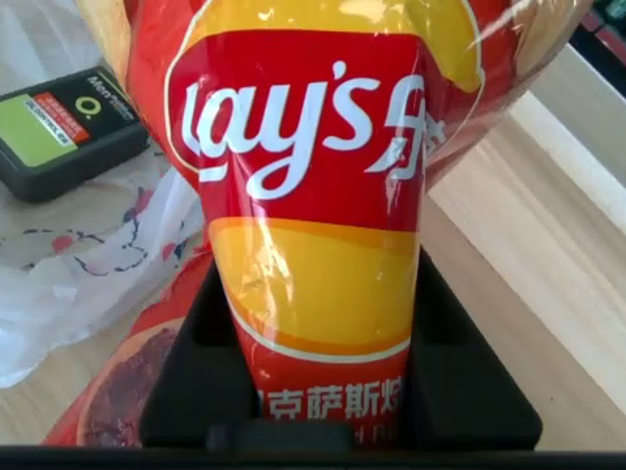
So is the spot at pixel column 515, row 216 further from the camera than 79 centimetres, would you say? No.
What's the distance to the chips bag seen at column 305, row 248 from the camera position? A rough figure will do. Approximately 7 centimetres.
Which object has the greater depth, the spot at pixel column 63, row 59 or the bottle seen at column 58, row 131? The spot at pixel column 63, row 59.
